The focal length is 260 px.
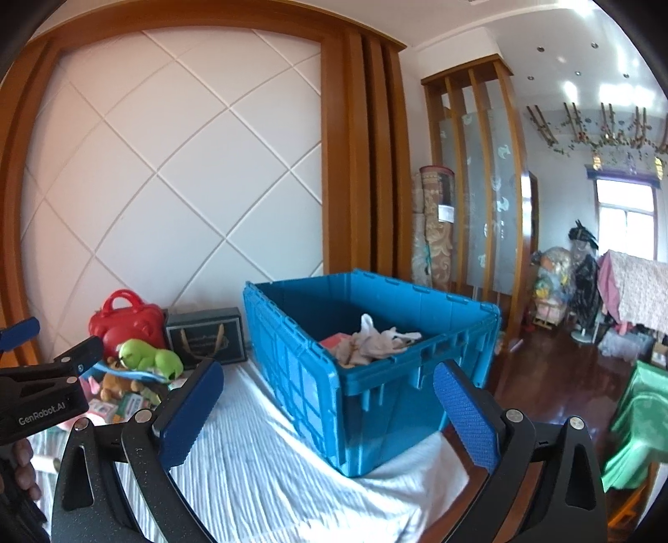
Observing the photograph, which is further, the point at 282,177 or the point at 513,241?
the point at 513,241

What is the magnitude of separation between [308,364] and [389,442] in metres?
0.231

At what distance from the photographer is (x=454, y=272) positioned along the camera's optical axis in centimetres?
154.3

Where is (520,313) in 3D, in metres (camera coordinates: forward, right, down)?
(1.235, 1.159, 0.168)

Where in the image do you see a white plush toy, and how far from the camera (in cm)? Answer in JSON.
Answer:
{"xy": [376, 338], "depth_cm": 51.6}

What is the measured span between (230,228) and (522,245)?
1.474 metres

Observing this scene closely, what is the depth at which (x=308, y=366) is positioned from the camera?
323mm

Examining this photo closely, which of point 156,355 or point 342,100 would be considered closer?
point 156,355

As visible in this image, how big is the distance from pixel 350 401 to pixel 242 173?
0.995m

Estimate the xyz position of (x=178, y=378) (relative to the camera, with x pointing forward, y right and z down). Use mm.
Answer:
(650, -452, 281)

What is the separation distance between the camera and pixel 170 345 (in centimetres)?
73.6

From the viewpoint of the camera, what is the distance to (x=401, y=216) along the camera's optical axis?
1.241m

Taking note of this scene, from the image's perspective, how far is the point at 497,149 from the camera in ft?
3.772

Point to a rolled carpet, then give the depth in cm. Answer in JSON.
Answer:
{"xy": [434, 226], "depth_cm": 135.0}

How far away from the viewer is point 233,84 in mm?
842

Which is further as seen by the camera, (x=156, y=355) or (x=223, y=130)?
(x=223, y=130)

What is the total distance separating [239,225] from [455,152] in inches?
55.20

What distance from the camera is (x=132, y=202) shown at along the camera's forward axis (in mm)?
768

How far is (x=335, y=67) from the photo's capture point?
3.110 feet
